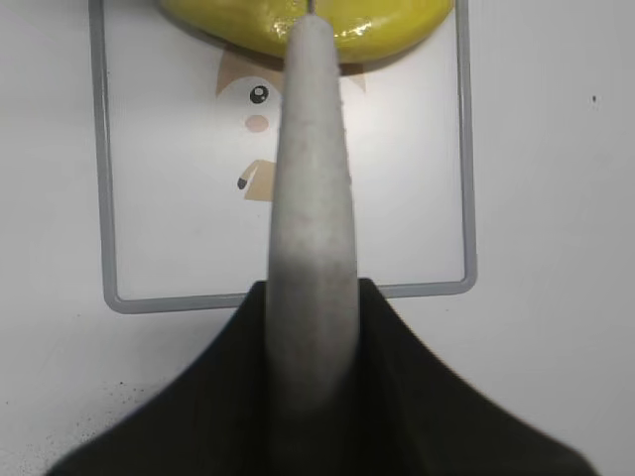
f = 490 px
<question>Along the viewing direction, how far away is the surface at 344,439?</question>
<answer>Estimated at 8.6 cm.</answer>
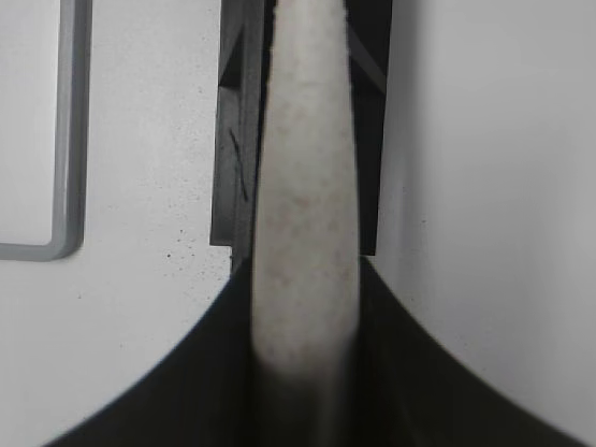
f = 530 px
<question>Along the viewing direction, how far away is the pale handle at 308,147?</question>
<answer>Estimated at 8.5 cm.</answer>
